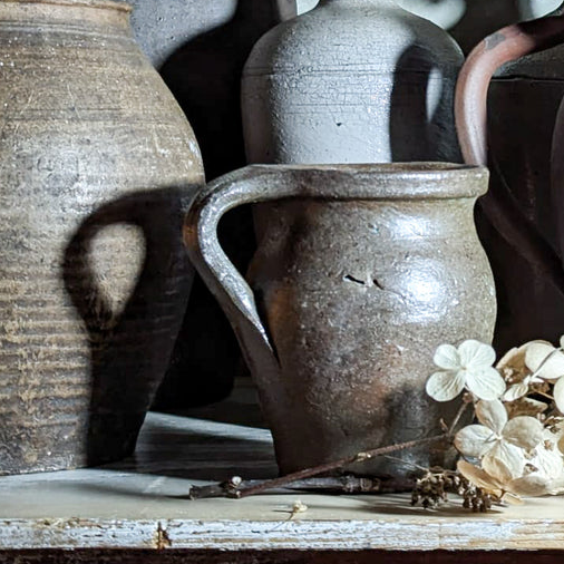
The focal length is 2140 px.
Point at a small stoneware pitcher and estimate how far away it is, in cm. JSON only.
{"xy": [350, 299], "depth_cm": 90.1}
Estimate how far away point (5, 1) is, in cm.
96.6
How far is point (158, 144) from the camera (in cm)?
97.2
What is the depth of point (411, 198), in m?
0.91
